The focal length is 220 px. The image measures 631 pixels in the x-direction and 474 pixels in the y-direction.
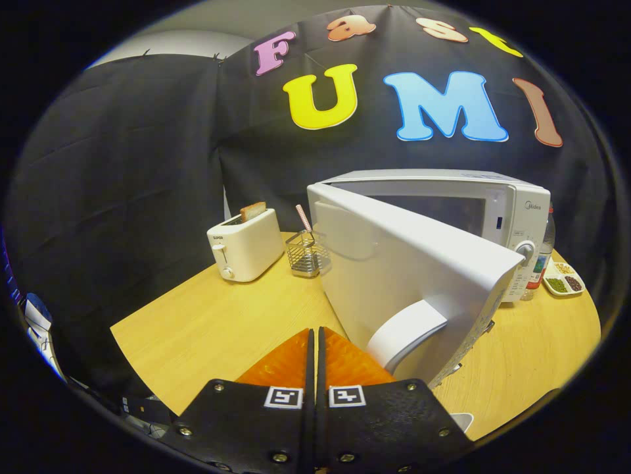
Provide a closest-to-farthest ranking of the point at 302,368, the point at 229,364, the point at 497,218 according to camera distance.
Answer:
the point at 302,368 < the point at 497,218 < the point at 229,364

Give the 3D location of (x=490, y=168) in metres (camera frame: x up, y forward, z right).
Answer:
(0.237, 0.438, 0.505)

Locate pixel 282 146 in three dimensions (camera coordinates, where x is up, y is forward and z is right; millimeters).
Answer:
(402, 760, -126)

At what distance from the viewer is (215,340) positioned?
0.338m

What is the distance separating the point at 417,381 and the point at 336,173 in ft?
2.379

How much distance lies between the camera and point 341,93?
58.3cm

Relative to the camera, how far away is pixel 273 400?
2.26 inches

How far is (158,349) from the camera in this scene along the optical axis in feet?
0.976

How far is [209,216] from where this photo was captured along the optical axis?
908mm

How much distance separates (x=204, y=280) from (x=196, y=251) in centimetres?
34.0

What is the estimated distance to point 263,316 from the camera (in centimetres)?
39.8

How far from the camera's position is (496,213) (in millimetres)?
222

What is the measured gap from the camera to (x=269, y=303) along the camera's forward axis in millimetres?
439

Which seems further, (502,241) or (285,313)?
(285,313)

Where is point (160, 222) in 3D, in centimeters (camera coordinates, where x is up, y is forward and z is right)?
(7.3, 70.7, -62.5)

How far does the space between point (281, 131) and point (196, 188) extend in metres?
0.462

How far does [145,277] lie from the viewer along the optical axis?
0.651 metres

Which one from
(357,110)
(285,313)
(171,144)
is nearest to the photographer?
(285,313)

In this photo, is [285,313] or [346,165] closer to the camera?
[285,313]

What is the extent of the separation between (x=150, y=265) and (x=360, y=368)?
90.6 cm

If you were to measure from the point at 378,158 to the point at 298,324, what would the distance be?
58.4 cm

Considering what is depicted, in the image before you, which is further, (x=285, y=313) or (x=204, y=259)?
(x=204, y=259)

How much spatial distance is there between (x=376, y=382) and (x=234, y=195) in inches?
39.97
